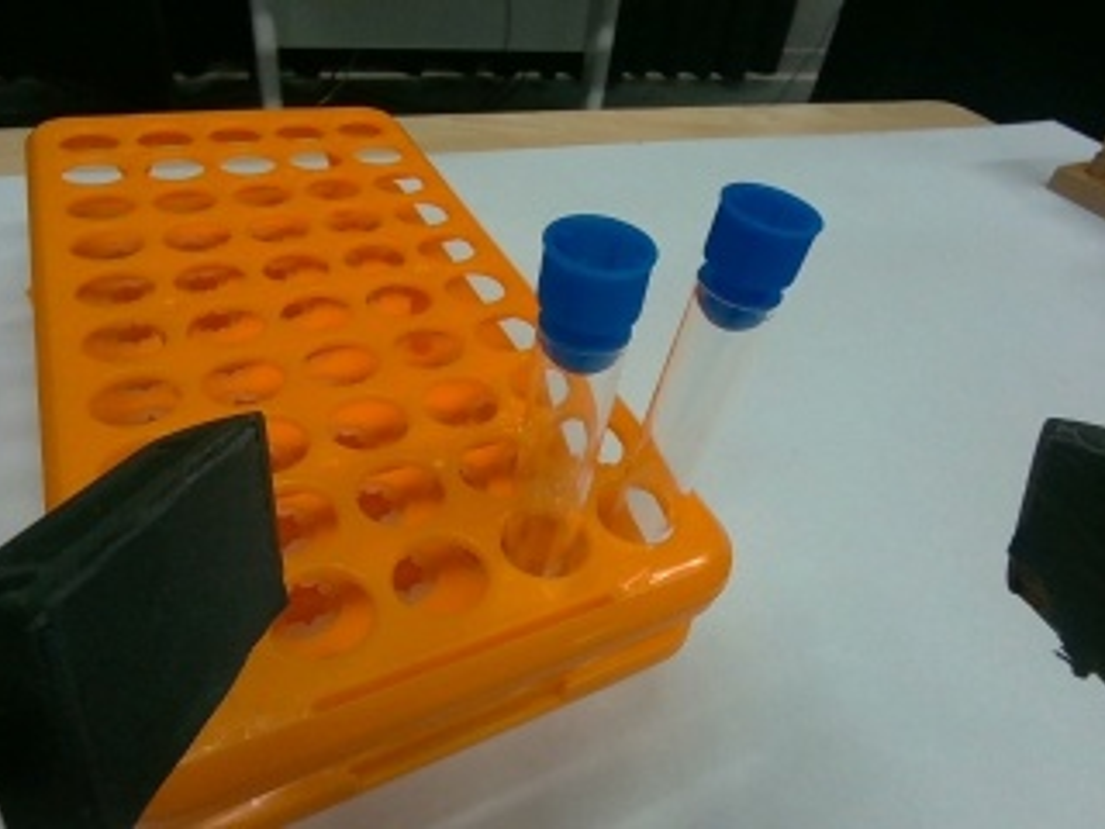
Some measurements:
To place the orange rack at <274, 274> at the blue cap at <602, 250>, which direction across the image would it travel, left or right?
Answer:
right
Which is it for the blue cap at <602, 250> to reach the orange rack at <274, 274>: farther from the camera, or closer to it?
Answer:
farther
